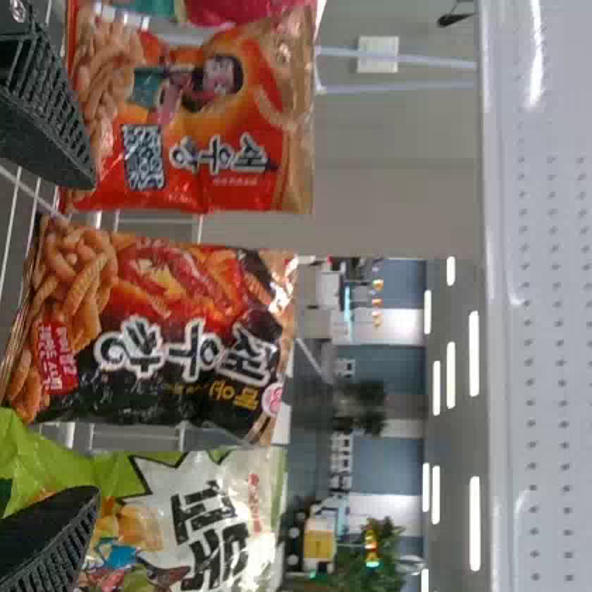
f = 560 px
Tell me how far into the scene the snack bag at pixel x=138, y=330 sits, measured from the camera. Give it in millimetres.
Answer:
390 mm
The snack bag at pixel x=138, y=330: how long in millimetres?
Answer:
194 mm
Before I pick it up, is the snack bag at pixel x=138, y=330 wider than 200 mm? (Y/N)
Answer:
N
